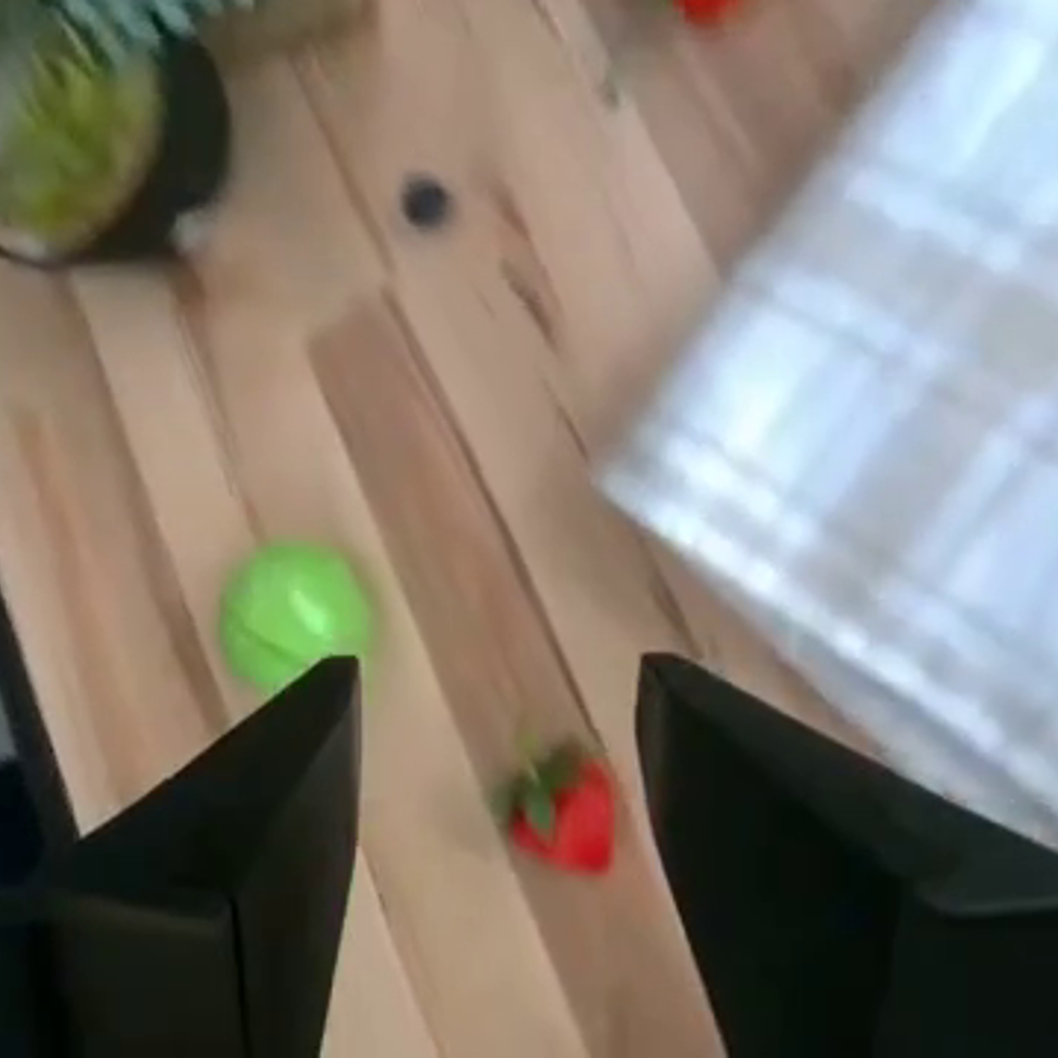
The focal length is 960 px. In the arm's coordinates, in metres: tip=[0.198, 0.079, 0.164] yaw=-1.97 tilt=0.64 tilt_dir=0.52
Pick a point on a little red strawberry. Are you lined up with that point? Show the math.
Little red strawberry: pixel (565, 815)
Spot straight below the gripper: (770, 612)
Gap right in the picture ~ -0.053 m
Gap up in the picture ~ -0.057 m
Picture right, in the arm's axes = (cos(yaw), sin(yaw)) = (cos(-1.97), sin(-1.97)) = (-0.389, -0.921)
Picture up, in the arm's axes = (-sin(yaw), cos(yaw)) = (0.921, -0.389)
Move = gap right * picture right + gap up * picture up = -0.053 * (-0.389, -0.921) + (-0.057) * (0.921, -0.389) = (-0.032, 0.071) m
Goal = tip + move = (0.198, 0.079) + (-0.032, 0.071) = (0.166, 0.150) m
Length of the move = sqrt((-0.032)**2 + 0.071**2) = 0.078 m
Lined up (within 0.02 m)? 0.078 >= 0.02, so no
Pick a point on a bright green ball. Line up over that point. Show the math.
Bright green ball: pixel (292, 615)
Spot straight below the gripper: (770, 612)
Gap right in the picture ~ -0.138 m
Gap up in the picture ~ -0.005 m
Picture right, in the arm's axes = (cos(yaw), sin(yaw)) = (cos(-1.97), sin(-1.97)) = (-0.389, -0.921)
Picture up, in the arm's axes = (-sin(yaw), cos(yaw)) = (0.921, -0.389)
Move = gap right * picture right + gap up * picture up = -0.138 * (-0.389, -0.921) + (-0.005) * (0.921, -0.389) = (0.049, 0.129) m
Goal = tip + move = (0.198, 0.079) + (0.049, 0.129) = (0.247, 0.208) m
Length of the move = sqrt(0.049**2 + 0.129**2) = 0.138 m
Lined up to begin with (within 0.02 m)? 0.138 >= 0.02, so no
